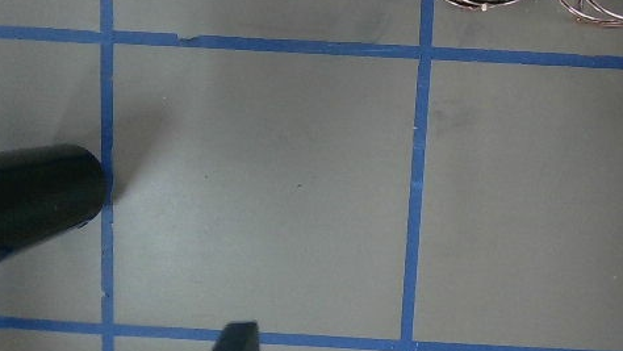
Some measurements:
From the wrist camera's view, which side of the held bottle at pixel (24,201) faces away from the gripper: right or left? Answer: left
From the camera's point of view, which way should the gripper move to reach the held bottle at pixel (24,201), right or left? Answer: left
